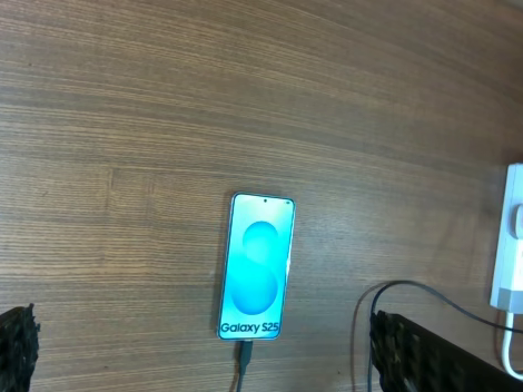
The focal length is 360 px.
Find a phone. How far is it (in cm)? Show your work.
Pixel: (262, 218)
Edge pixels: (249, 338), (264, 195)
Apparent size = √((264 − 249)² + (338 − 195)²) = 144 px
Physical size ≈ 14.4 cm
Depth = focal length × physical size / apparent size = 360 × 14.4 / 144 = 36.0 cm
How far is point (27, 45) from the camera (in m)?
0.292
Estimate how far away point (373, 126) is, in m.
0.418
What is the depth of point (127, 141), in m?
0.323
